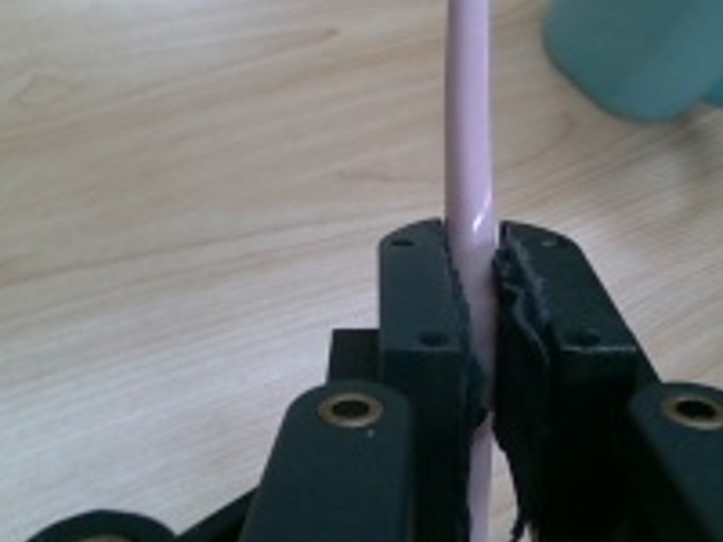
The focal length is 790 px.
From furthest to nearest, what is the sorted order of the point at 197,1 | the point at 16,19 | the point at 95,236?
the point at 197,1 → the point at 16,19 → the point at 95,236

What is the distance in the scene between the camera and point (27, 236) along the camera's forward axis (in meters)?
0.227

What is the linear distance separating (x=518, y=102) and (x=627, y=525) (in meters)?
0.238

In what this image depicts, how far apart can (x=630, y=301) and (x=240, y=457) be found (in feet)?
0.463

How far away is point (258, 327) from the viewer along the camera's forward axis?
0.759ft

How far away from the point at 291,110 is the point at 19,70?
3.37 inches

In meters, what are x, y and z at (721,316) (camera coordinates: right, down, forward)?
(0.128, 0.016, 0.272)

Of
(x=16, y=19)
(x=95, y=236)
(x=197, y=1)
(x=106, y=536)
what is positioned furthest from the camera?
(x=197, y=1)

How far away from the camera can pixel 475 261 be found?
0.331 feet

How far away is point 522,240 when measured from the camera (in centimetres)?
10.1

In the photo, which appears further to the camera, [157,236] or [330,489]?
[157,236]

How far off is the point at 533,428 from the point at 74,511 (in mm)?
153

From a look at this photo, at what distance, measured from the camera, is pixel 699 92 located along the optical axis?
28.7cm

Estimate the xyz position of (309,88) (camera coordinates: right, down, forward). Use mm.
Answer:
(-18, -63, 274)

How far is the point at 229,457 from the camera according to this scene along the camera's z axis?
0.700 ft

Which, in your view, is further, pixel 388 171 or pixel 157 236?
pixel 388 171

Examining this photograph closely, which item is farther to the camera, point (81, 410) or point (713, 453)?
point (81, 410)

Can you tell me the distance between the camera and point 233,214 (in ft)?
0.806

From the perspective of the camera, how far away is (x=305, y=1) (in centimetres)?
29.1

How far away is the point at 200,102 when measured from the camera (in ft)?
0.856

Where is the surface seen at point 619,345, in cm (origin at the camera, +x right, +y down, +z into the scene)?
(2.6, 0.7, 7.7)

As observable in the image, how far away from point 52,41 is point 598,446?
236mm

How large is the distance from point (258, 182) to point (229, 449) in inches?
3.39
